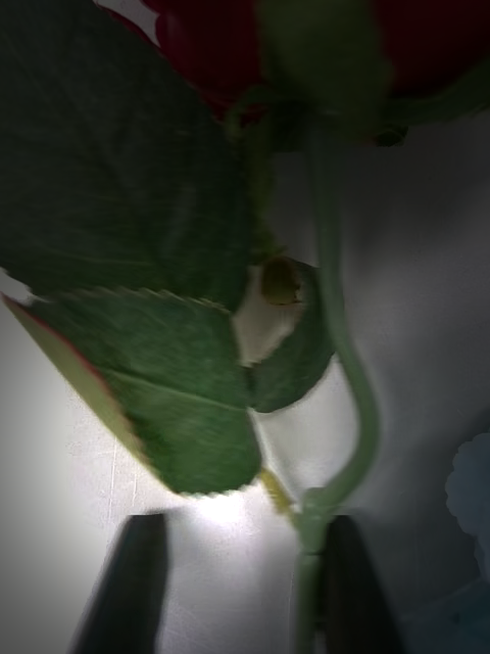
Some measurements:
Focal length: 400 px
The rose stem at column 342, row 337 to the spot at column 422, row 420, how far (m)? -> I'd say 0.032 meters.
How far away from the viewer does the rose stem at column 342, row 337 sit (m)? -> I'd estimate 0.097 meters.
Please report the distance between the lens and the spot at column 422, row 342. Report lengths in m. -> 0.102 meters, roughly.
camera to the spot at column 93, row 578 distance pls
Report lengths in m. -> It's 0.105 meters away.
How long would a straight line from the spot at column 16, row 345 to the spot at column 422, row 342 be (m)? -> That's roughly 0.103 meters.
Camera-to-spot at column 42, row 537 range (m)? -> It's about 0.104 meters away.
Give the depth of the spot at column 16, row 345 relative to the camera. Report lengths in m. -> 0.100 meters from the camera.
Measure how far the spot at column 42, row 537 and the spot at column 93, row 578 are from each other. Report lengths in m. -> approx 0.018 meters
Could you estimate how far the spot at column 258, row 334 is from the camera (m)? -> 0.101 meters from the camera.
